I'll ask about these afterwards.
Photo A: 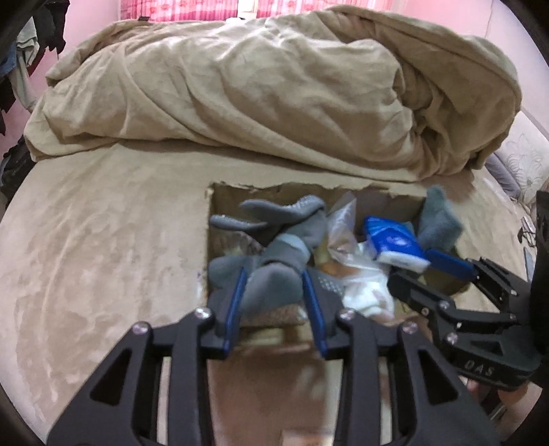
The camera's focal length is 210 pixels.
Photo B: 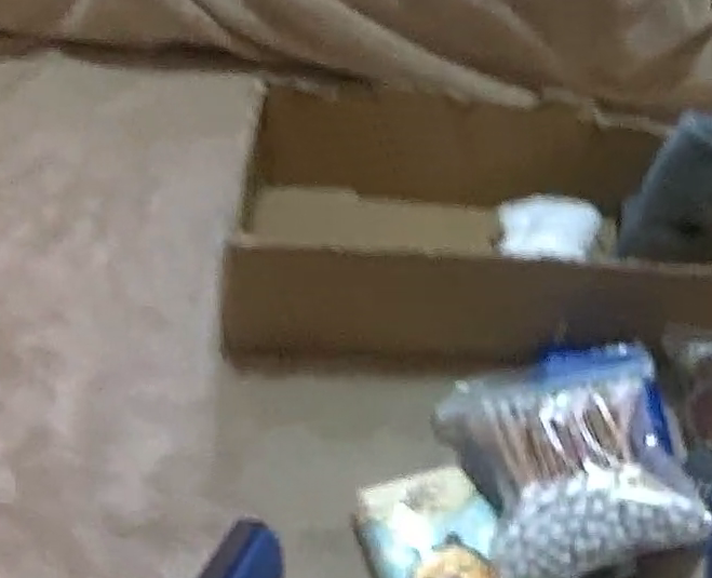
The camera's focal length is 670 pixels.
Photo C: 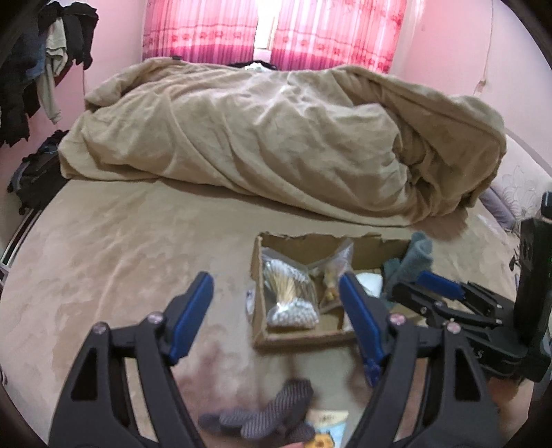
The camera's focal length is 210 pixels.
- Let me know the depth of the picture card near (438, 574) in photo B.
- About 19.9 centimetres.
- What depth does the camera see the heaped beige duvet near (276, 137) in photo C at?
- About 33.9 centimetres.
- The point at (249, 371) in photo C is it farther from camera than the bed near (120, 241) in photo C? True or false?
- False.
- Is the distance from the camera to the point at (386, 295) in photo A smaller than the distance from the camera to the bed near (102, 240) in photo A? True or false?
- True.
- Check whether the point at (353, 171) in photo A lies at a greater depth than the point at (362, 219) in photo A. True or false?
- True.
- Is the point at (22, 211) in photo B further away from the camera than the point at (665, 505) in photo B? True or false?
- True.
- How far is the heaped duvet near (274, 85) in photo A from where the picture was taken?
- About 23.4 centimetres.
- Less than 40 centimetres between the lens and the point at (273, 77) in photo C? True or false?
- False.
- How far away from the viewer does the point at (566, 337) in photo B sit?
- About 27.4 centimetres.
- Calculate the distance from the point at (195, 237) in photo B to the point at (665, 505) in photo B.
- About 25.6 centimetres.
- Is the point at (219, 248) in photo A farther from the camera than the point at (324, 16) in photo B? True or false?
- False.
